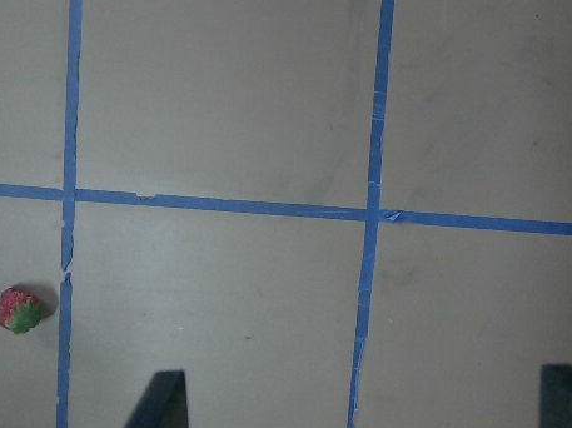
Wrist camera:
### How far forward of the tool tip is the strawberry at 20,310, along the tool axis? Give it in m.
0.28

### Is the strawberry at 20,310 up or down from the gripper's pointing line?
down

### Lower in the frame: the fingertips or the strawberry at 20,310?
the fingertips

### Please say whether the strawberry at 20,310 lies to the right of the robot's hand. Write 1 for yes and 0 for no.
0

